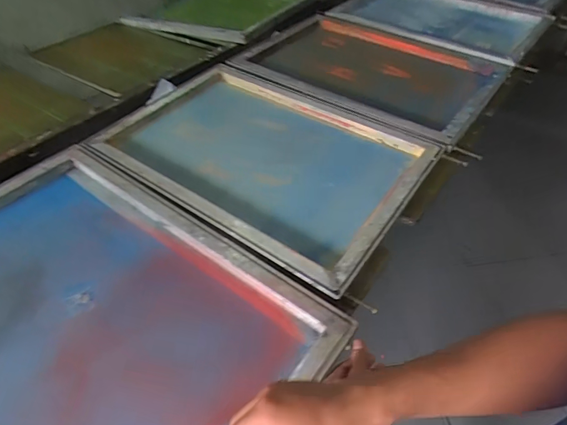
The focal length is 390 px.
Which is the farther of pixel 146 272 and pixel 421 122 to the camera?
pixel 421 122

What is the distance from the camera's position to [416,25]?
51.53 inches

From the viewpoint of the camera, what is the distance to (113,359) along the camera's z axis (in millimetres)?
560

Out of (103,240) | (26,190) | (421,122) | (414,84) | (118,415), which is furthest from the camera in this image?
(414,84)

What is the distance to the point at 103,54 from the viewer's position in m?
1.304

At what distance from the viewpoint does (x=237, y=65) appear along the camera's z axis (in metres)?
1.111

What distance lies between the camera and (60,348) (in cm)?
55.8

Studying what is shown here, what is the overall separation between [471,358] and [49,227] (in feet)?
2.257

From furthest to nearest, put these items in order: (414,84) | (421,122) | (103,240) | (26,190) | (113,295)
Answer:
1. (414,84)
2. (421,122)
3. (26,190)
4. (103,240)
5. (113,295)

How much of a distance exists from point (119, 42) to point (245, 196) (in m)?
0.899

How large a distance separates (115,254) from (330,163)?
0.453 meters

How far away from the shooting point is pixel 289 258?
650mm

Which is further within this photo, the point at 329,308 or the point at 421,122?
the point at 421,122

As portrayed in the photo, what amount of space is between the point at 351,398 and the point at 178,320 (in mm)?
353

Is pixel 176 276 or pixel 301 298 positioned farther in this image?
pixel 176 276

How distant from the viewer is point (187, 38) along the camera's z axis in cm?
144.4

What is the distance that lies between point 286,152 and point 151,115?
0.354 m

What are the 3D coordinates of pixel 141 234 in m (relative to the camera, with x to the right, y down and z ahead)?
(-0.263, 0.041, 0.713)

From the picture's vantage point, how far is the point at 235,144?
83.1 cm

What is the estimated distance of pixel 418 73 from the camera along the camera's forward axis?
3.756 ft

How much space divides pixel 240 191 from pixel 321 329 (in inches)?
12.70

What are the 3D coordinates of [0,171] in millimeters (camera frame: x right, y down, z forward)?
(-612, -89, 826)

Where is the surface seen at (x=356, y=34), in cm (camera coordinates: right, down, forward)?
(23.4, -57.1, 126.0)
